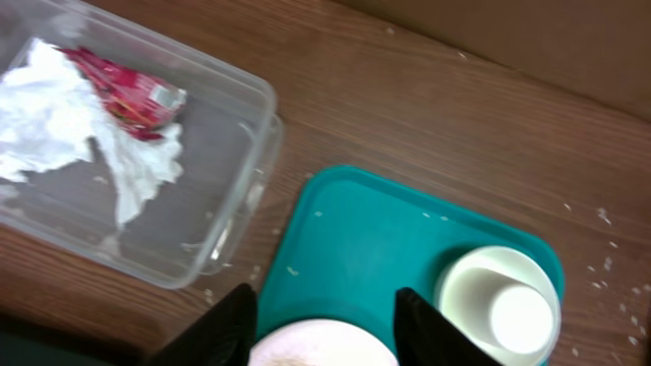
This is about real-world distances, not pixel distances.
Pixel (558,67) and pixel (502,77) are 6 cm apart.
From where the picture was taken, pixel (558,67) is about 37 cm away.
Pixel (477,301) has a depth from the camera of 29 cm.
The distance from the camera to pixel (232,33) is 40 cm.
